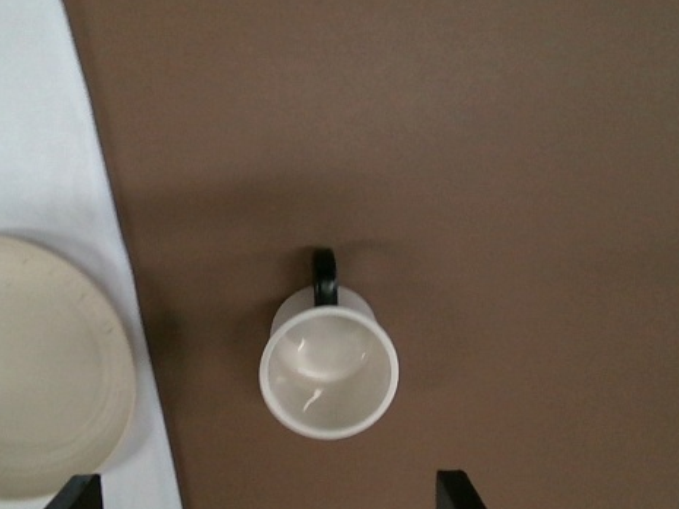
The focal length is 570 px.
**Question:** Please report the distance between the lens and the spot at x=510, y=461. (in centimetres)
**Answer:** 49.7 cm

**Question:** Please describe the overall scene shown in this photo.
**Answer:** The photo shows a mug on a plain brown surface, viewed from above. To the left, a round, pale plate rests on a white cloth-like surface and is partly cut off by the edge of the frame. The dark tips of a gripper are visible along the bottom edge.

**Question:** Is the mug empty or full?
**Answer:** The mug is empty.

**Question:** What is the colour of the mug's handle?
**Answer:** The handle of the mug is black.

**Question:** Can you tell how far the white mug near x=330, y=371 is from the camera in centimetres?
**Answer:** 46.4 cm

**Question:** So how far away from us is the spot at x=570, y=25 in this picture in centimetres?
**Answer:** 42.9 cm

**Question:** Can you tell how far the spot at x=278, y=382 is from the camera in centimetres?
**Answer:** 42.8 cm

